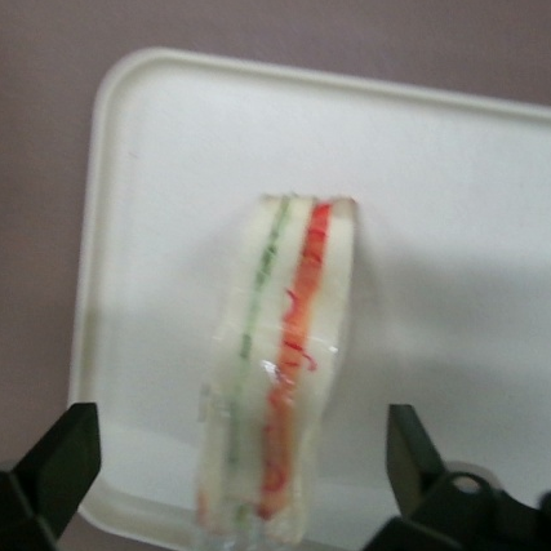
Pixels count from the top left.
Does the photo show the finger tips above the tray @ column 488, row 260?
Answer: no
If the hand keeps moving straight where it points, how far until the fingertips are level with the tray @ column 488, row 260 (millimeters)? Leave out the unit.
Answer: 83
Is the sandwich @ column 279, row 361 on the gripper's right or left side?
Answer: right
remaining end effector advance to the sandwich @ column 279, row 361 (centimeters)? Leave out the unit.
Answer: 3.1
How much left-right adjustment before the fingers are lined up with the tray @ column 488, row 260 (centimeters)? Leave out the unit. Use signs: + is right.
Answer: 11.0
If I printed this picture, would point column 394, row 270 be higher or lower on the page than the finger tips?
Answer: higher
